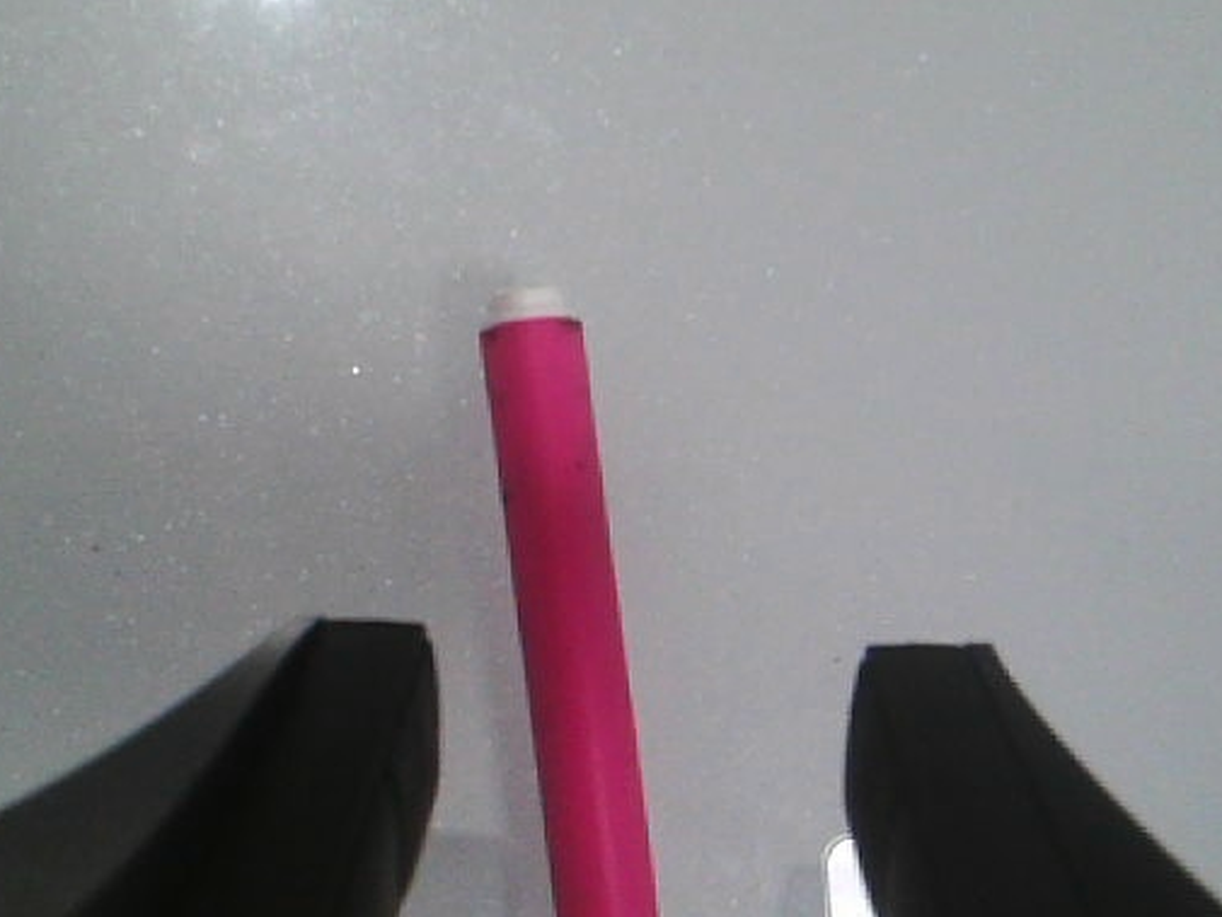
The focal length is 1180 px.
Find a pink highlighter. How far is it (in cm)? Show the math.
Location: (531, 344)
Edge pixels: (528, 690), (627, 678)
Size in pixels = sqrt((627 - 528)^2 + (690 - 678)^2) = 100 px
Actual size: about 1.5 cm
Depth = focal length * actual size / size in pixels = 1180 * 1.5 / 100 = 17.7 cm
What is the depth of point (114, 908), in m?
0.070
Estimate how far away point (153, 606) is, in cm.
17.6
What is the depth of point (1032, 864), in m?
0.082
